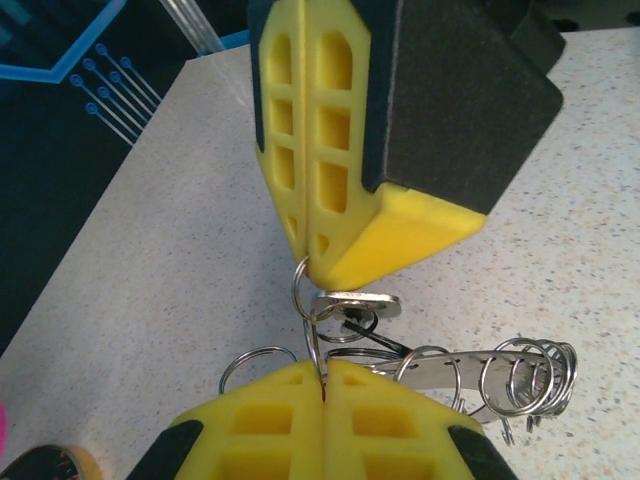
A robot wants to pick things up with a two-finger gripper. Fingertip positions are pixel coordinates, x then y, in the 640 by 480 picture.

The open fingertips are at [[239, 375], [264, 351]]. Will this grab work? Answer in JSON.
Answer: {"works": false, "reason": "too_narrow"}

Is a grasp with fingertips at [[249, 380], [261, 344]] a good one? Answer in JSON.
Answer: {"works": false, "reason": "finger_hits_object"}

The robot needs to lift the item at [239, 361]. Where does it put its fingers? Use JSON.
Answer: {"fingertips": [[245, 347], [261, 380]]}

